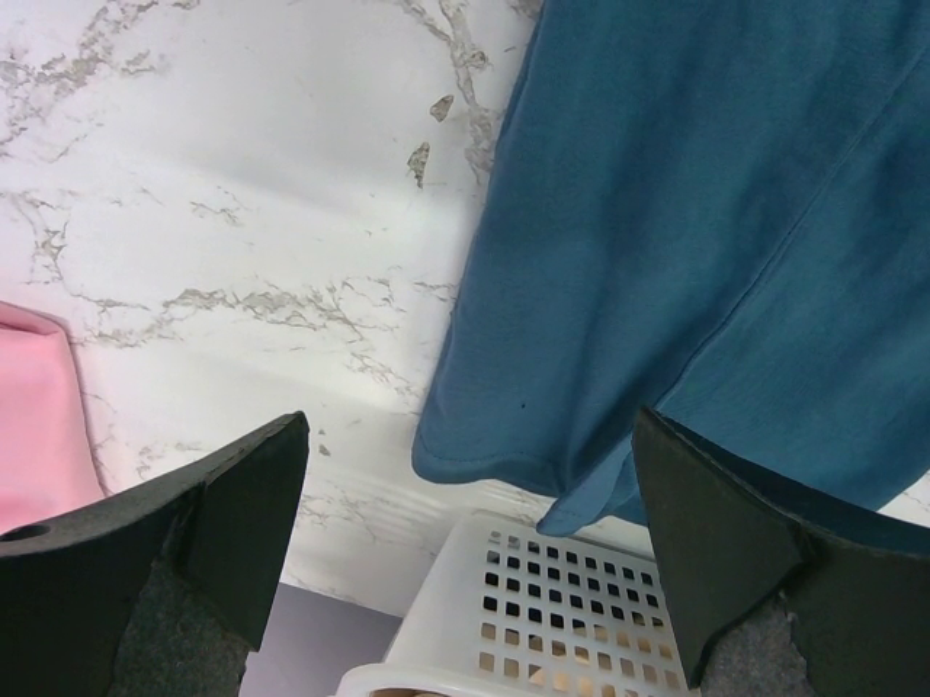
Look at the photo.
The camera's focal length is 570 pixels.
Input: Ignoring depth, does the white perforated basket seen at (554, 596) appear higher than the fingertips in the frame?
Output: no
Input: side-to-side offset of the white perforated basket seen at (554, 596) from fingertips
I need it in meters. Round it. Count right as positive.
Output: 0.04
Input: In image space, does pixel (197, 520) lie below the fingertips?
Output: yes
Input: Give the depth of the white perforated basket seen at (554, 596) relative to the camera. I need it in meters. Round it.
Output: 0.27
